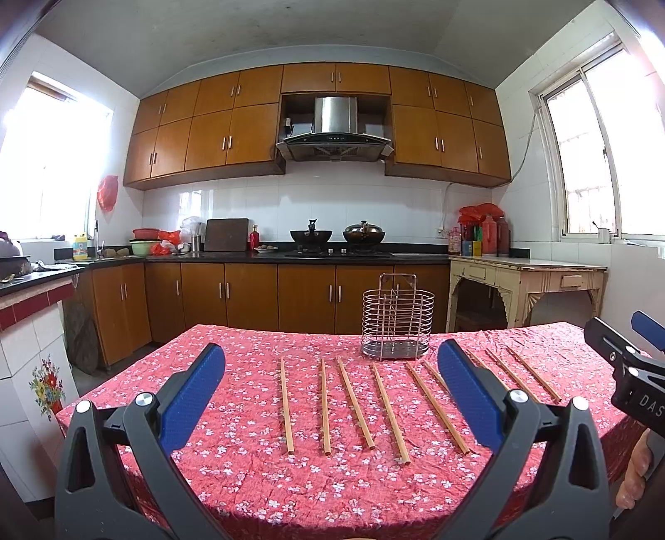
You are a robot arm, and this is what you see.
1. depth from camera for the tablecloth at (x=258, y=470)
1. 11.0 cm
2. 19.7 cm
2
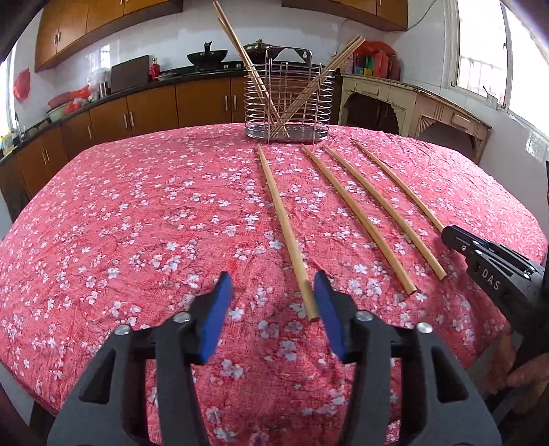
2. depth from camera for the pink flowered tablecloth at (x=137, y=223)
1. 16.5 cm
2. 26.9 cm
1
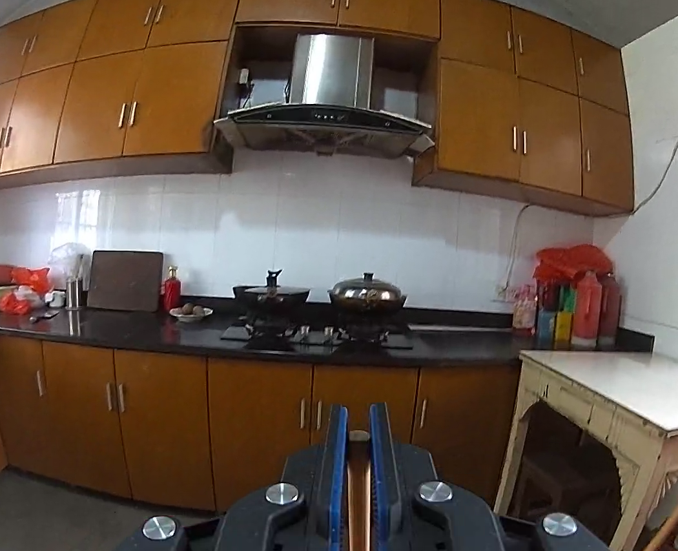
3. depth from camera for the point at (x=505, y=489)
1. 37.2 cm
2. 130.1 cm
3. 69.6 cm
2
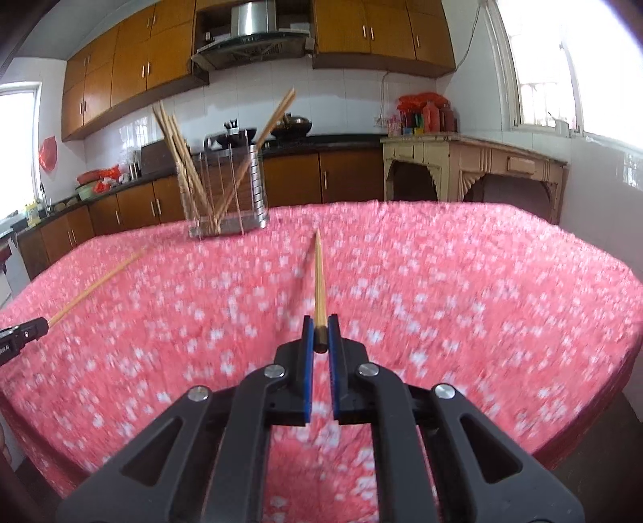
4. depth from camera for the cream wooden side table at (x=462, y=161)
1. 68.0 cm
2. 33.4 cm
1
